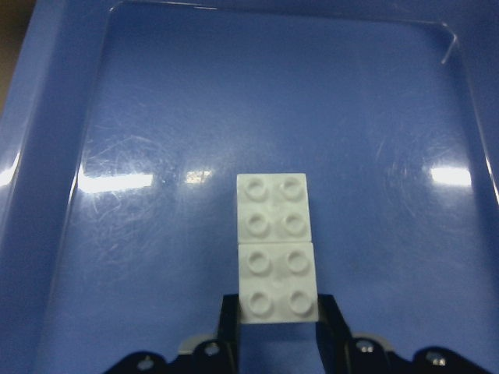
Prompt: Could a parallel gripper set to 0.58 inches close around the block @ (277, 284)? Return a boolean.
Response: False

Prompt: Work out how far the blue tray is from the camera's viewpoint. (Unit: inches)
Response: That's 7.7 inches.

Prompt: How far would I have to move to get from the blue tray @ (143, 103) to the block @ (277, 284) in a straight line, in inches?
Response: 4.7 inches or so.

